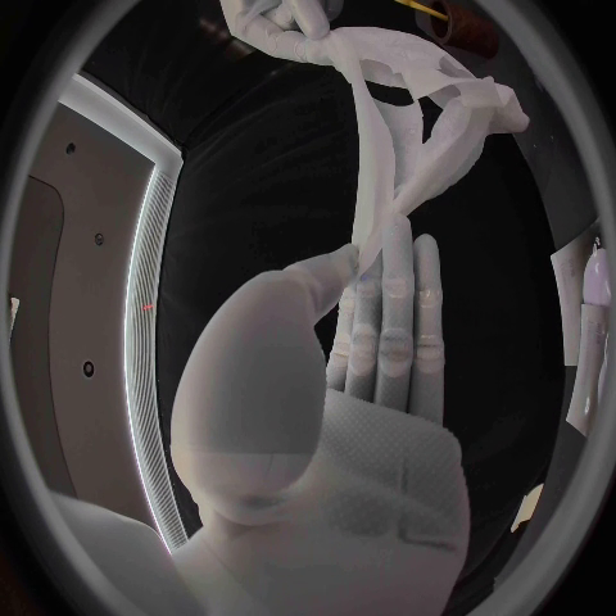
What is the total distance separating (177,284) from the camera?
2.945 feet

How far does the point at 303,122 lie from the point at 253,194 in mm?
349

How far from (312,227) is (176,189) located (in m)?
1.324

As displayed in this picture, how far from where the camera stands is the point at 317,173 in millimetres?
565

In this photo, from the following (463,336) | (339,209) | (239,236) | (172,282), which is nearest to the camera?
(463,336)

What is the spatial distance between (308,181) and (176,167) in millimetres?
1313

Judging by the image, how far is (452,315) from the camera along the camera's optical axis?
0.356 metres

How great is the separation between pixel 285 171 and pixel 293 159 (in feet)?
0.168

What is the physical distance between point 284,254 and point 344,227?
0.715 feet

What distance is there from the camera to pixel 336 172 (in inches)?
21.12

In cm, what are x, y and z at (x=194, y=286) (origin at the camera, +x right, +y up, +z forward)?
(-61.2, 9.4, 81.2)

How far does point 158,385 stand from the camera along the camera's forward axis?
98.0 centimetres

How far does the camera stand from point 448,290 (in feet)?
1.186

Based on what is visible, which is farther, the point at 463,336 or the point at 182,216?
the point at 182,216

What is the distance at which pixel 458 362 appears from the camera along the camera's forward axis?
13.87 inches

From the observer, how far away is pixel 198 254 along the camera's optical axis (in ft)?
2.692

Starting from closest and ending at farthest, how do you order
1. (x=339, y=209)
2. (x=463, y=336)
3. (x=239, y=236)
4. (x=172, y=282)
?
1. (x=463, y=336)
2. (x=339, y=209)
3. (x=239, y=236)
4. (x=172, y=282)

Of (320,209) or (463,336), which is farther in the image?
(320,209)

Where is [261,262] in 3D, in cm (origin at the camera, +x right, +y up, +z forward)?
(-18.1, 14.0, 63.4)

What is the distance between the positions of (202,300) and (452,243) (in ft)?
3.320

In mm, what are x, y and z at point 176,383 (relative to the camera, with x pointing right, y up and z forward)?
(-823, -368, 864)

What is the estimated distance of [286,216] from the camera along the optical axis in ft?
1.981

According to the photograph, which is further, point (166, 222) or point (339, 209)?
point (166, 222)
